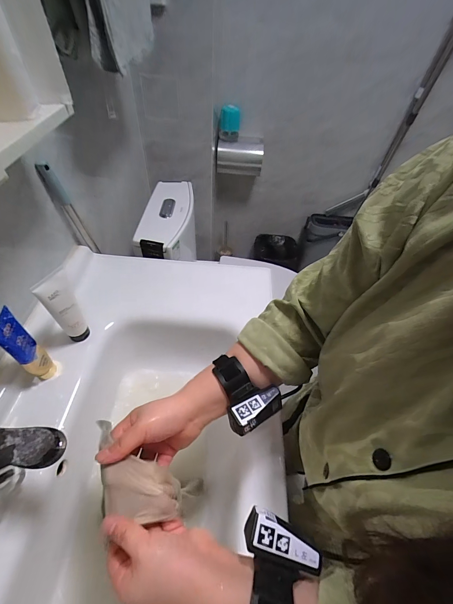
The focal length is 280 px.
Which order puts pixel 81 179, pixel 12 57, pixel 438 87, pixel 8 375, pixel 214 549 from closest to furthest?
pixel 214 549
pixel 12 57
pixel 8 375
pixel 81 179
pixel 438 87

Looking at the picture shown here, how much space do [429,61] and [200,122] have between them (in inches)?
38.65

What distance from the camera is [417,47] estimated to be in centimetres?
108.7

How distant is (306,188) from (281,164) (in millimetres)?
232

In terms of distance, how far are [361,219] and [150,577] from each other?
15.28 inches

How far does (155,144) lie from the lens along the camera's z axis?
103.4 cm

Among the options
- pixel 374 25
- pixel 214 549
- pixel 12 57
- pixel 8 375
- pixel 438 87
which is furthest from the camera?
pixel 438 87

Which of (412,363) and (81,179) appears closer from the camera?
(412,363)

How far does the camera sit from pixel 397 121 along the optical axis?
1294 millimetres

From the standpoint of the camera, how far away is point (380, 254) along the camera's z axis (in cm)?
24.9

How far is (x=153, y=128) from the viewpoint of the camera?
999 mm

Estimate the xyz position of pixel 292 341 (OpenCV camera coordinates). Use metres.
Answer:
(0.085, 0.051, 0.363)

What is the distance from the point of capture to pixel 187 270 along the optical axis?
68.4 centimetres

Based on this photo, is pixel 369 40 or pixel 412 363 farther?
pixel 369 40

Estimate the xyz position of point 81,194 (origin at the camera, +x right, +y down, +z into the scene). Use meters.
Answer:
(-0.461, -0.341, 0.884)

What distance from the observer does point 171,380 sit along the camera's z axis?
2.102 ft

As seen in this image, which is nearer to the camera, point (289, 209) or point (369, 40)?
point (369, 40)

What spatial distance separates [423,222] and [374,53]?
4.292ft

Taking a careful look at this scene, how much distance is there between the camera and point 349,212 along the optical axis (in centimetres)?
151.3

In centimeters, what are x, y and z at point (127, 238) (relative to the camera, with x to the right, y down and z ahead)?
(-37.9, -24.4, 107.1)

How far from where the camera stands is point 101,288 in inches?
25.26

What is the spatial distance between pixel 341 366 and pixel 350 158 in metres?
1.433

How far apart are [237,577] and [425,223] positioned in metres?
0.339
